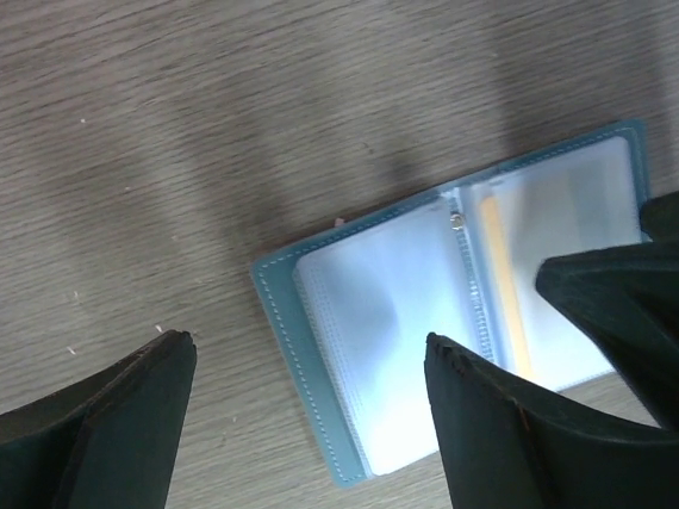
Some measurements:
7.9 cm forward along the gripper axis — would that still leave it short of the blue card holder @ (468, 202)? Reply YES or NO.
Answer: NO
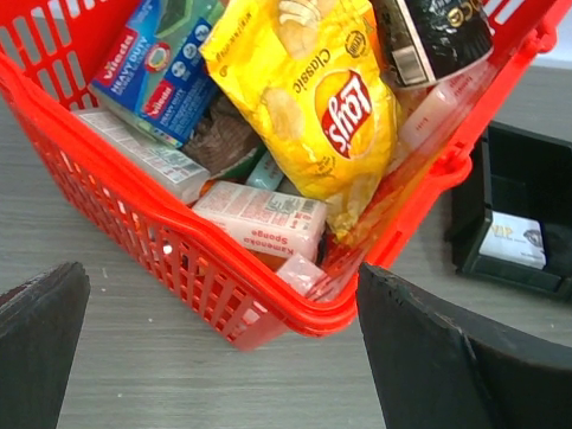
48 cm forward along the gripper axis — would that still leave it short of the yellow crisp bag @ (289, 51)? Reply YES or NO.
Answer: NO
